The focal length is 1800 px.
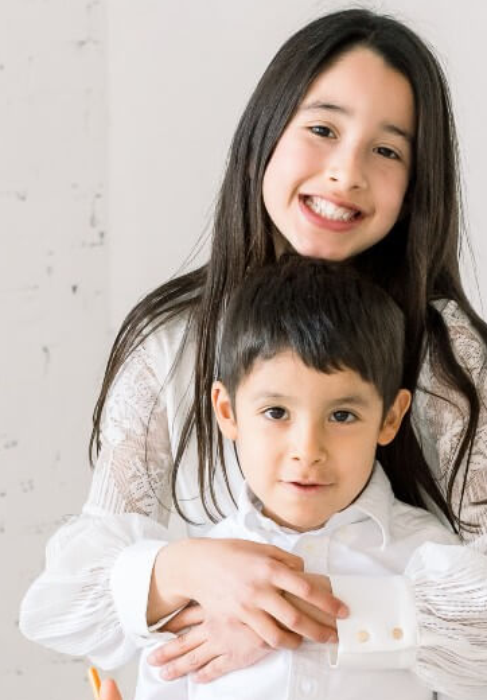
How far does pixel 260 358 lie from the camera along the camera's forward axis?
1.44 meters

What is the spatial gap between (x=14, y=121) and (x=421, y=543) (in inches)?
56.5

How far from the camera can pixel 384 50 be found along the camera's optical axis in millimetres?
1633

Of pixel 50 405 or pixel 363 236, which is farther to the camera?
pixel 50 405

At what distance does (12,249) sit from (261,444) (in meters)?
1.42

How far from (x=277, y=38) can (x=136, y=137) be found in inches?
12.4

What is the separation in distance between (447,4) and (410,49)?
92cm

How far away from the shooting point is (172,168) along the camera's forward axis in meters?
2.90

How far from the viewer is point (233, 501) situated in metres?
1.65

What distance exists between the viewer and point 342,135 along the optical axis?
1.62 m

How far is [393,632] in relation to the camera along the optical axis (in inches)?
56.1

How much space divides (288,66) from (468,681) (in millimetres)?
586

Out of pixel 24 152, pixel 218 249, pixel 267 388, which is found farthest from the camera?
pixel 24 152

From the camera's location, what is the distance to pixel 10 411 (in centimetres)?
280

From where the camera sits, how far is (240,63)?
2.81 m

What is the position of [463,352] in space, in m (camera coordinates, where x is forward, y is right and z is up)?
(1.65, 0.20, 0.00)

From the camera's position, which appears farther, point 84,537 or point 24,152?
point 24,152

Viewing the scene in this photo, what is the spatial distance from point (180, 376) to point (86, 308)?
123cm

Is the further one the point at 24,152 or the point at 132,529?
the point at 24,152

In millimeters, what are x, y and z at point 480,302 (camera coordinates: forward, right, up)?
(2534, 335, 68)

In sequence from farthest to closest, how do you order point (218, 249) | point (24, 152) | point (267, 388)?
point (24, 152), point (218, 249), point (267, 388)

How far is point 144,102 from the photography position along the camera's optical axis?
2.92 meters

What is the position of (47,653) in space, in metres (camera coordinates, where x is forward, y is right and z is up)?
(2.87, -0.31, -0.48)
